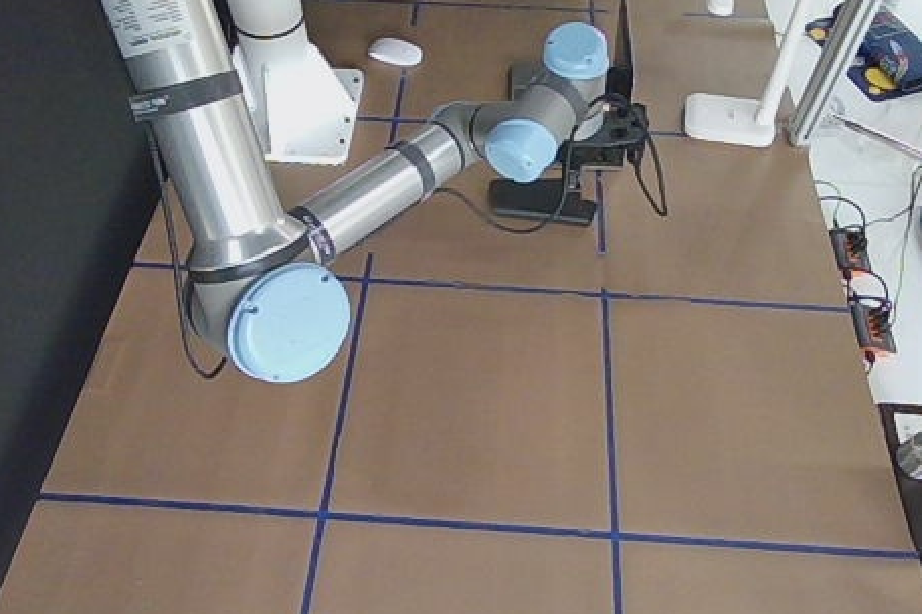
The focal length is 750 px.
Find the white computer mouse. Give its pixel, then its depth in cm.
(391, 49), 157.8 cm
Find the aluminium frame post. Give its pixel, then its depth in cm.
(801, 130), 141.3 cm
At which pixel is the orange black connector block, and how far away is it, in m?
(868, 293), 1.362 m
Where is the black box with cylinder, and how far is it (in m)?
(920, 453), 1.085 m
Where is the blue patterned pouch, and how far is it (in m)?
(892, 57), 1.722 m
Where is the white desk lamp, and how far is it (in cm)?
(734, 120), 145.2 cm
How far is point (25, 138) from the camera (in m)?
1.07
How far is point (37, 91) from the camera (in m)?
1.10
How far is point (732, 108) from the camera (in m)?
1.47
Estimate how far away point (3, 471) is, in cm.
111.7
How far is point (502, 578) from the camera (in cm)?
97.8
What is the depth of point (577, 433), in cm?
109.6
